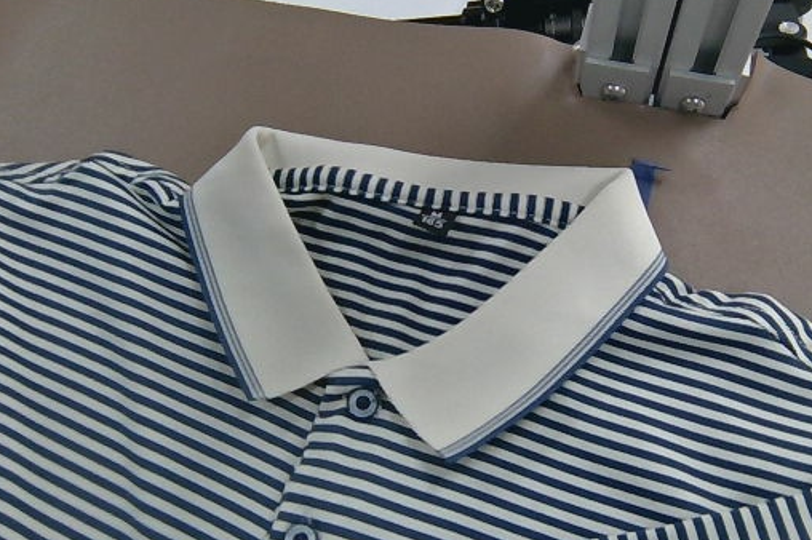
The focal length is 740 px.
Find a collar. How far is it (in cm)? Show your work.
Location: (467, 382)
Endpoints: (200, 275), (617, 323)
Apparent span = sqrt((617 - 200)**2 + (323 - 275)**2) = 420 px
True span ~ 16.0 cm
Distance = focal length * true span / apparent span = 740 * 16.0 / 420 = 28.2 cm
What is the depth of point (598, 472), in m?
0.254
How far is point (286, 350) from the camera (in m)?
0.271
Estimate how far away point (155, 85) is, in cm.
34.0
